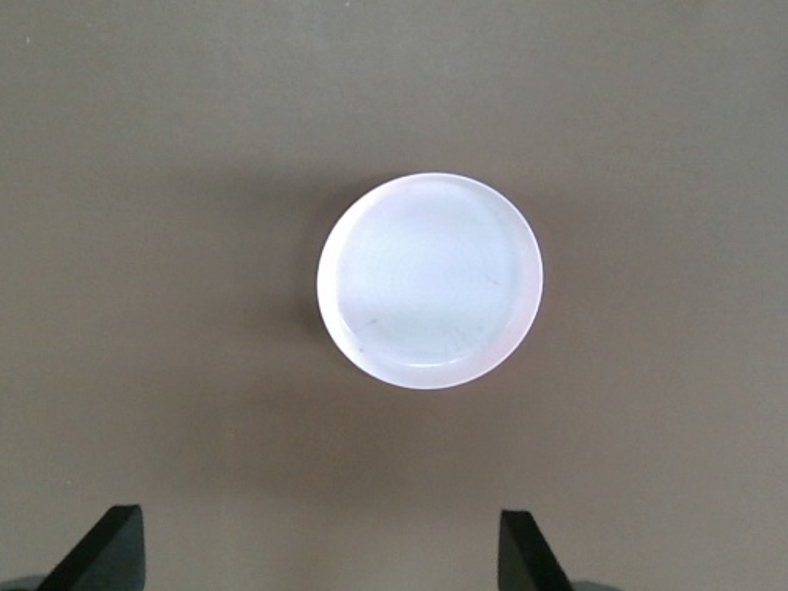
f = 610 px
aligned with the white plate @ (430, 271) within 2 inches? No.
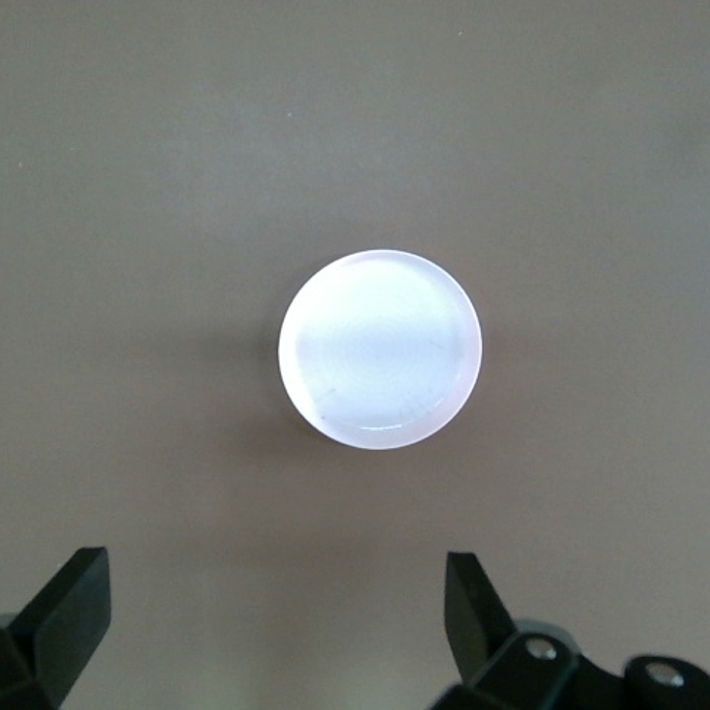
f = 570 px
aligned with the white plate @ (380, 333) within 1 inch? No.
